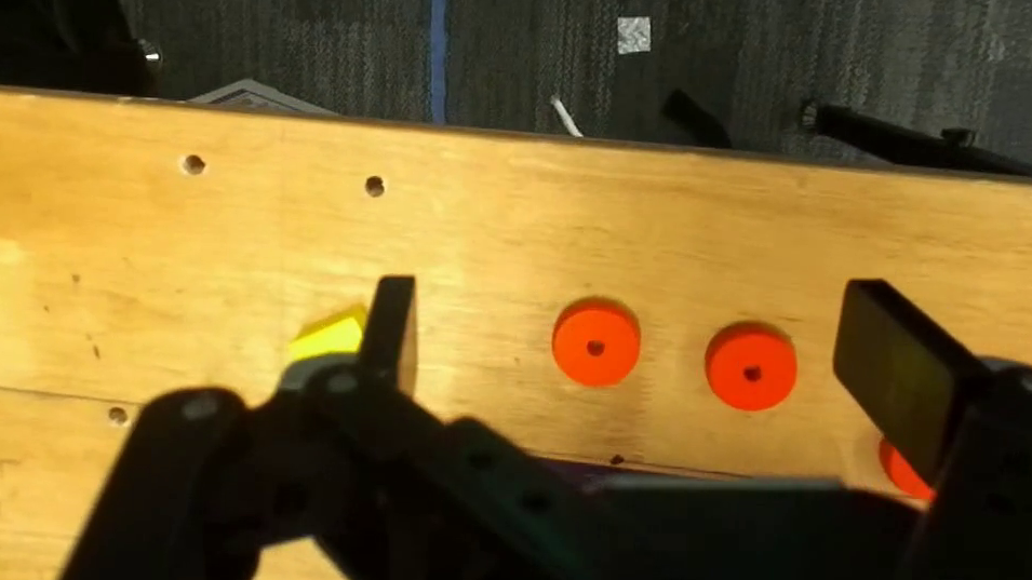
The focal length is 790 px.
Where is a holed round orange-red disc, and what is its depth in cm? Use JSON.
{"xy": [597, 327], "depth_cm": 33.0}
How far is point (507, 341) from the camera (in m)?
0.346
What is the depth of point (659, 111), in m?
1.175
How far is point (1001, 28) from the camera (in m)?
1.110
